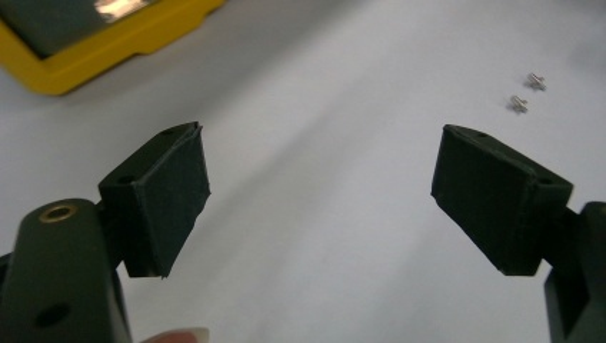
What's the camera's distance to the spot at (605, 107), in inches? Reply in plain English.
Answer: I'd estimate 9.9 in.
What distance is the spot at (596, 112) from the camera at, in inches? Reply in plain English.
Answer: Approximately 9.7 in.
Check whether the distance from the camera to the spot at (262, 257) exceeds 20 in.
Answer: no
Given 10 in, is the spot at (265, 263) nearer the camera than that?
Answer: yes
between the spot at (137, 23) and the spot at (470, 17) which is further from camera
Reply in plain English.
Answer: It would be the spot at (470, 17).
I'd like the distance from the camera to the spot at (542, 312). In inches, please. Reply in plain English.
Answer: Depth: 7.1 in.
